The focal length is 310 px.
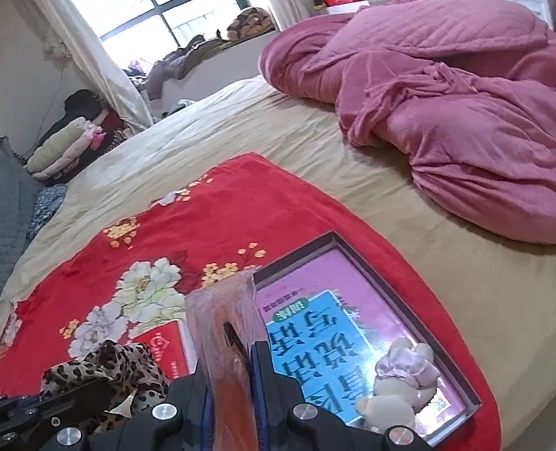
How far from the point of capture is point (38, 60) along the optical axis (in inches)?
73.80

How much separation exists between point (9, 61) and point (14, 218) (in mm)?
1829

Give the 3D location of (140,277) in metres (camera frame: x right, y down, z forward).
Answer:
(-0.270, 0.099, 0.565)

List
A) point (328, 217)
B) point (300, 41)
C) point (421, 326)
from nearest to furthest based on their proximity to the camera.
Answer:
point (421, 326) → point (328, 217) → point (300, 41)

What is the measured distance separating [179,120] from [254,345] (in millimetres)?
1611

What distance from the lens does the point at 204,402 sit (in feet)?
0.262

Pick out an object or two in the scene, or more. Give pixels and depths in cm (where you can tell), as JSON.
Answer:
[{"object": "clear bag", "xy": [227, 322]}, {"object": "small plush toy", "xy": [397, 383], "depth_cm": 24.2}, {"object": "box", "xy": [469, 398], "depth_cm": 22.0}]

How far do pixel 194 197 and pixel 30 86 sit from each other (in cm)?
252.9

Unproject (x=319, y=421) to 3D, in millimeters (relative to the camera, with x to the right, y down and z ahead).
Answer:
(13, 51, 70)

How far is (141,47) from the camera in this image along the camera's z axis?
279.8 centimetres

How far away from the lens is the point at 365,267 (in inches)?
14.97

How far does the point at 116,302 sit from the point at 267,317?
32.9cm

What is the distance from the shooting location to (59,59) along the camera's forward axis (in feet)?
6.551

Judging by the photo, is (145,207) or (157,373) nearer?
(157,373)

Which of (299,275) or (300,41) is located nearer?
(299,275)

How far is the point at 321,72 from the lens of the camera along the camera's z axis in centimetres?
83.4

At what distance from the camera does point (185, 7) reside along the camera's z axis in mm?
2827

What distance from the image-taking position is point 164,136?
4.535ft
